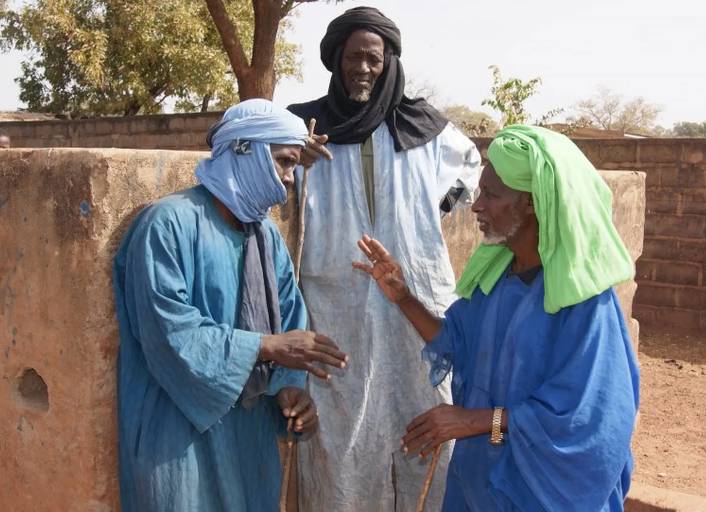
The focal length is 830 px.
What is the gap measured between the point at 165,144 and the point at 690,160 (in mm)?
6327

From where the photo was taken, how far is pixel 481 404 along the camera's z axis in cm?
244

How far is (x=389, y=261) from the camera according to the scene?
274 centimetres

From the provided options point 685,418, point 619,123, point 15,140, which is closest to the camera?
point 685,418

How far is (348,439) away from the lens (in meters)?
3.18

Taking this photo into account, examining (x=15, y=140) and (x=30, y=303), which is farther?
(x=15, y=140)

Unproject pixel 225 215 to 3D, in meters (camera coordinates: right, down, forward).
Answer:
(-0.36, -0.11, 2.32)

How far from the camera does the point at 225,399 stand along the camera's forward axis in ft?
7.07

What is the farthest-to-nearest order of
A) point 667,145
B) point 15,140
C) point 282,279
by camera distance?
1. point 15,140
2. point 667,145
3. point 282,279

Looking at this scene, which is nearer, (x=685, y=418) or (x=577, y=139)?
(x=685, y=418)

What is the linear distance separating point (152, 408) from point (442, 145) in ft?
5.34

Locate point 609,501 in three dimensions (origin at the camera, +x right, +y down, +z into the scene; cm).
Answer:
(72, 69, 236)

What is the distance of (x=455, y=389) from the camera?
2.65 m

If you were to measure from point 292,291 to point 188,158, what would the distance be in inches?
20.5

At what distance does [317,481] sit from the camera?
3.25 m

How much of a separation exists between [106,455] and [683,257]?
741cm

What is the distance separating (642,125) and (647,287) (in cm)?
3766

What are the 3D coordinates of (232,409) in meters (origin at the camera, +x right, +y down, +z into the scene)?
(-0.34, 0.43, 2.35)

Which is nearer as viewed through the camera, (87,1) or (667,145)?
(667,145)

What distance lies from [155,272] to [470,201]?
1685mm

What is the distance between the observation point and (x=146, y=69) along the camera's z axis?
20031mm

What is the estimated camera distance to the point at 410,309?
2747 mm

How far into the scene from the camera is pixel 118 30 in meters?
19.3
